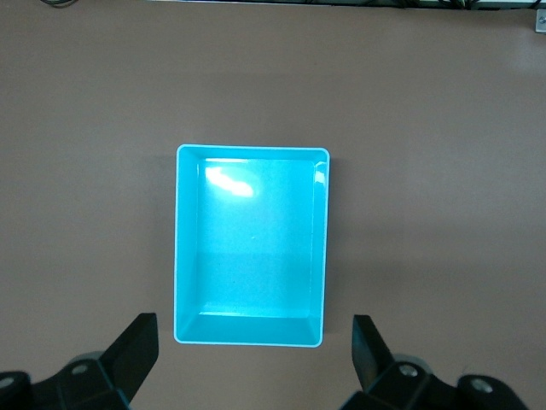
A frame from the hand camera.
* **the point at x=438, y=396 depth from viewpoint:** 99 mm.
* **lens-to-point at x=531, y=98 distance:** 619 mm.
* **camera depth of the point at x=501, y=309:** 635 mm.
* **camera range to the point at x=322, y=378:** 641 mm.
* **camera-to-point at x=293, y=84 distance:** 618 mm.
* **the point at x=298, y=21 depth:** 613 mm.
